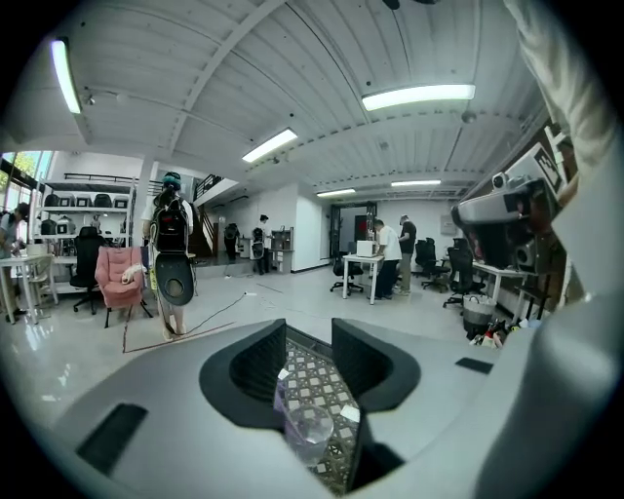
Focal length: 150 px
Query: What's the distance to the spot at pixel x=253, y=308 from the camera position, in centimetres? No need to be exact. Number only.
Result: 201
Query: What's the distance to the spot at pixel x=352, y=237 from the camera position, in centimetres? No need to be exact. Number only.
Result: 575
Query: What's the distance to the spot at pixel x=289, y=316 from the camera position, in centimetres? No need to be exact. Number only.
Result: 186
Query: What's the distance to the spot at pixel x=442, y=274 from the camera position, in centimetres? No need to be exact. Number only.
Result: 283
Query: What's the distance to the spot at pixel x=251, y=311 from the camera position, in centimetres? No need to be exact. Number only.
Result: 191
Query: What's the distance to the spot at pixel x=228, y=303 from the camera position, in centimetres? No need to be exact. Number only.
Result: 204
